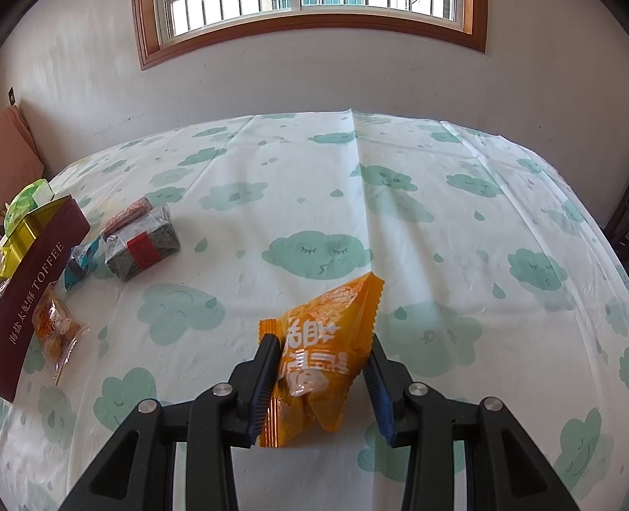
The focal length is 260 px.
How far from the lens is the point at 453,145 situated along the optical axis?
31.5cm

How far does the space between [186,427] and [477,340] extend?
146mm

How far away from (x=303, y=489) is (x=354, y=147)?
0.319 meters

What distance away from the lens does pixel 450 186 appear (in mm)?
232

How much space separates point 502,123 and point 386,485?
1.319 meters

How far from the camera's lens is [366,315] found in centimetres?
9.5

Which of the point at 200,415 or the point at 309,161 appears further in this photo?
the point at 309,161

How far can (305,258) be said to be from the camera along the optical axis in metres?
0.170

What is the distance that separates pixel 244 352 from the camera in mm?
126

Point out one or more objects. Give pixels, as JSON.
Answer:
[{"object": "window", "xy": [310, 10]}]

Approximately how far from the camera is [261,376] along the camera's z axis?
3.08 inches

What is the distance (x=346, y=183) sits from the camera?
0.763ft

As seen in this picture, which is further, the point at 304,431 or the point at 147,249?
the point at 147,249

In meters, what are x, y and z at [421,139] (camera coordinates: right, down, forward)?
(0.151, -0.167, 0.321)

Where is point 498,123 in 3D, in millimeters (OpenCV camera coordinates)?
(822, -615, 835)

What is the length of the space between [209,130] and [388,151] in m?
0.311

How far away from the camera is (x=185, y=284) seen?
0.522 feet

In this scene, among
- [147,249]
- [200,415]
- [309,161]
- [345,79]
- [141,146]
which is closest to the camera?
[200,415]
